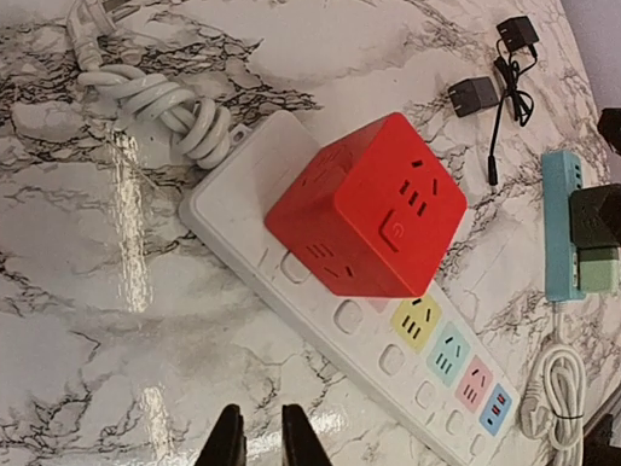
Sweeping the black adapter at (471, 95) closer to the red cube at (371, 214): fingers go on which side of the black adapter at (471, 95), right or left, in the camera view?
right
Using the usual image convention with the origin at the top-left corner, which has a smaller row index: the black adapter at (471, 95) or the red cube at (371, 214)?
the black adapter
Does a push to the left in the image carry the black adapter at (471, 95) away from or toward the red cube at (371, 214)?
toward
